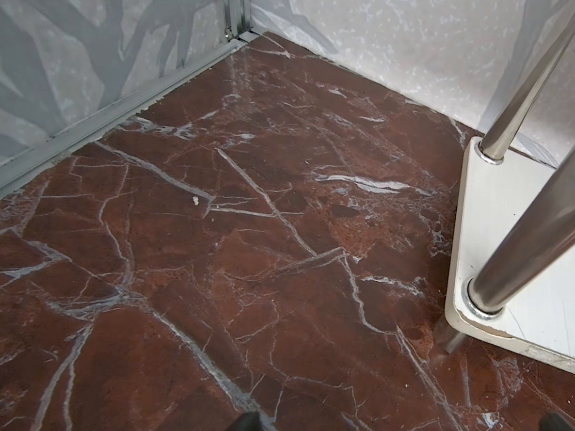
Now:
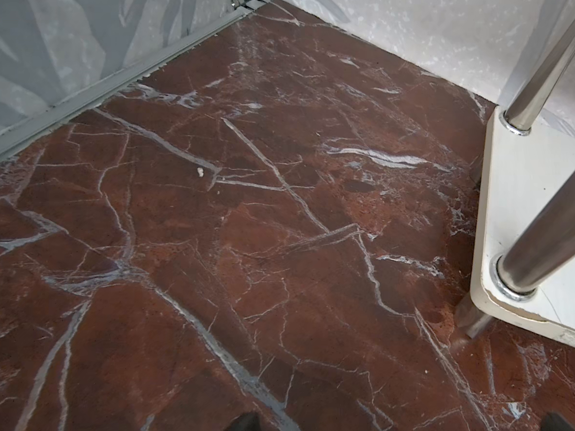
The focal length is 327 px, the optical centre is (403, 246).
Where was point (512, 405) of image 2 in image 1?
[486, 415]
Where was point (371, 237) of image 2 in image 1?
[356, 260]
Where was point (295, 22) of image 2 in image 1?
[286, 54]
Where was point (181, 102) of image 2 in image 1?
[177, 134]
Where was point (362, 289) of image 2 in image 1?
[347, 309]
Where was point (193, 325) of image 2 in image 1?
[188, 346]
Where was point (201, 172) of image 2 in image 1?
[196, 200]
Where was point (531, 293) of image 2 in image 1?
[499, 312]
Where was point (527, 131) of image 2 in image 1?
[499, 160]
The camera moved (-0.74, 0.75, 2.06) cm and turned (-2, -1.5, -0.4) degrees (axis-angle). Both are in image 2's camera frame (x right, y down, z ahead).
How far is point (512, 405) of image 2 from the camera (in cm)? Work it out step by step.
Match in image 1: (486, 415)
Lens distortion: small, but non-square pixels can throw off triangulation
Estimated depth ≈ 22.1 cm
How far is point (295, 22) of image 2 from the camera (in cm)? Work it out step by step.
Match in image 1: (286, 54)
Lens distortion: small, but non-square pixels can throw off triangulation
Estimated depth ≈ 40.3 cm
